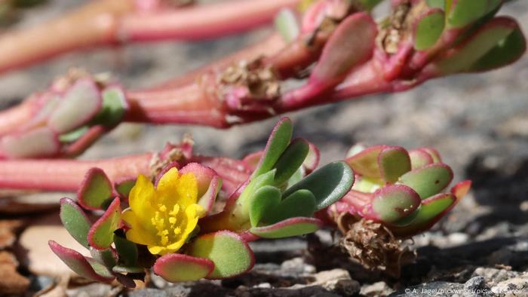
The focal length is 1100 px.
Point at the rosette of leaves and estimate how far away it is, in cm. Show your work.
Pixel: (135, 255)
Opposite edges: (64, 226), (251, 252)
Span in pixels = √((251 - 64)² + (252 - 226)²) = 189 px
Physical span ≈ 2.5 cm
Distance = focal length × physical span / span in pixels = 1100 × 2.5 / 189 = 14.6 cm
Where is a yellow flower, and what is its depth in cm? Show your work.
Pixel: (163, 212)
Opposite edges: (142, 243), (188, 173)
Span in pixels = √((188 - 142)² + (243 - 173)²) = 84 px
Physical span ≈ 1.1 cm
Distance = focal length × physical span / span in pixels = 1100 × 1.1 / 84 = 14.4 cm
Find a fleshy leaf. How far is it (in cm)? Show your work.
Pixel: (477, 46)
Opposite edges: (440, 72), (513, 19)
Span in pixels = √((513 - 440)² + (72 - 19)²) = 90 px
Physical span ≈ 1.4 cm
Distance = focal length × physical span / span in pixels = 1100 × 1.4 / 90 = 17.1 cm
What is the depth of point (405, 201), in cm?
14.7
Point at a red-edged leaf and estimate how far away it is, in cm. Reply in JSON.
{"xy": [288, 228], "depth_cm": 13.9}
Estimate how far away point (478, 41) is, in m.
0.168
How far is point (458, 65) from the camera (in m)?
0.171
